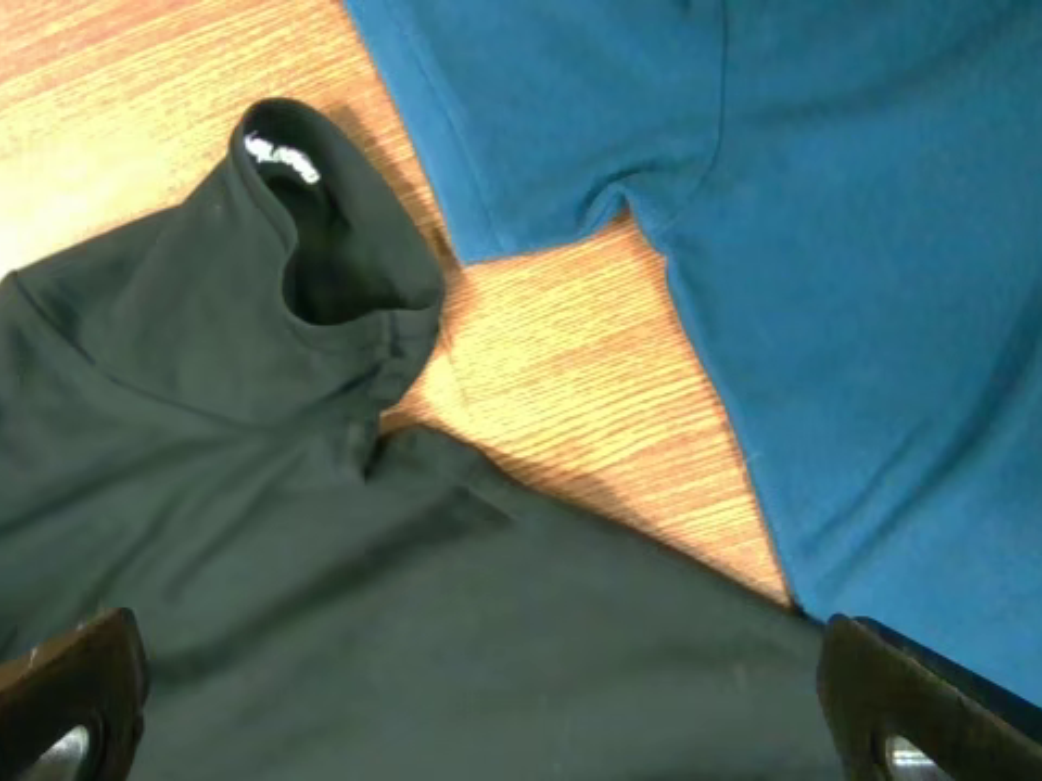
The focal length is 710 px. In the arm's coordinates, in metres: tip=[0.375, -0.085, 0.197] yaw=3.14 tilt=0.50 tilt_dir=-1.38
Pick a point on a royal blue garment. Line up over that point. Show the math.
Royal blue garment: at (895, 239)
Spot straight below the gripper: (551, 500)
Gap right in the picture ≈ 0.141 m
Gap up in the picture ≈ 0.108 m
Picture right, in the arm's axes = (cos(yaw), sin(yaw)) = (cos(3.14), sin(3.14)) = (-1.000, 0.002)
Picture up, in the arm's axes = (-sin(yaw), cos(yaw)) = (-0.002, -1.000)
Move = gap right * picture right + gap up * picture up = 0.141 * (-1.000, 0.002) + 0.108 * (-0.002, -1.000) = (-0.141, -0.108) m
Goal = tip + move = (0.375, -0.085) + (-0.141, -0.108) = (0.234, -0.193) m
Length of the move = sqrt((-0.141)^2 + (-0.108)^2) = 0.178 m
Lined up before moving (within 0.02 m)? 0.178 >= 0.02, so no
